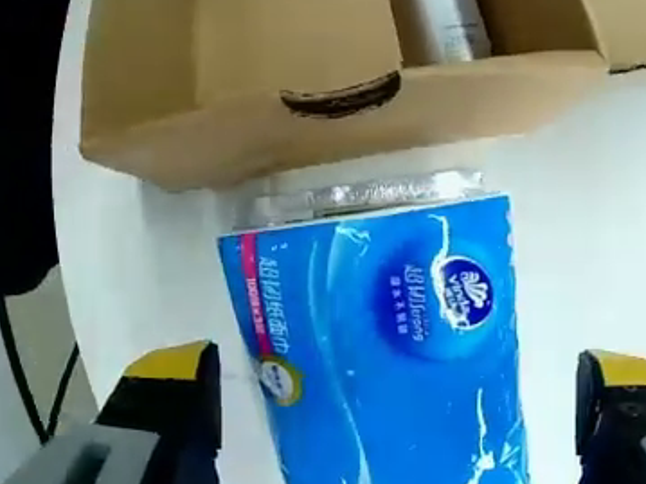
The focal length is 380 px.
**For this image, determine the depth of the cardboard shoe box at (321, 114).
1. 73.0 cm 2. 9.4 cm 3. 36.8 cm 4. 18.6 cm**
2.

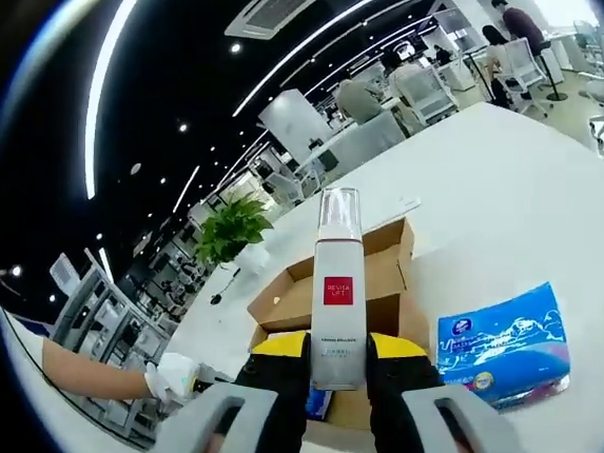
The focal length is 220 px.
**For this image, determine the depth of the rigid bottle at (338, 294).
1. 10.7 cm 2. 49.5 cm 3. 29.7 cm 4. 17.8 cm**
1.

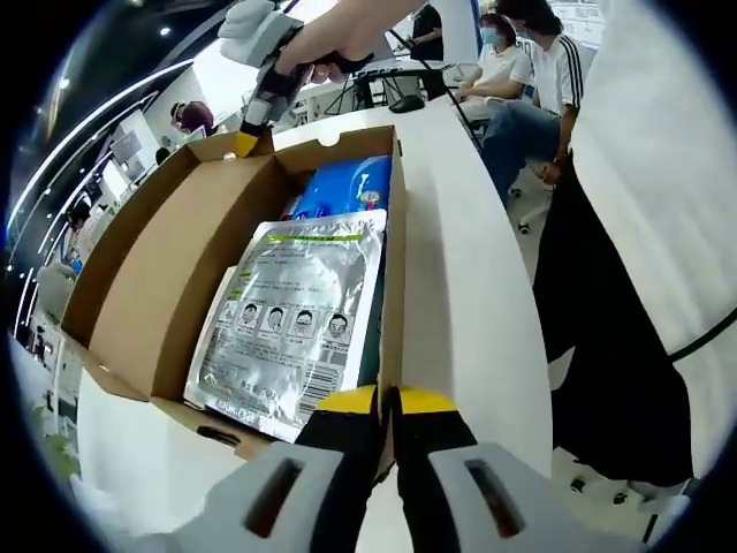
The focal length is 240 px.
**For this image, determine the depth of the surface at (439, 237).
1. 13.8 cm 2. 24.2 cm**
2.

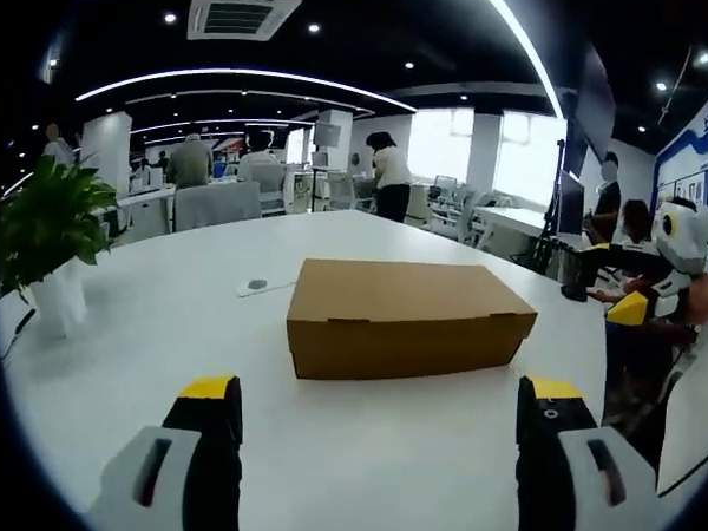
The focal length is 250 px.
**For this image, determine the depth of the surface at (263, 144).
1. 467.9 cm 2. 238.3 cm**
2.

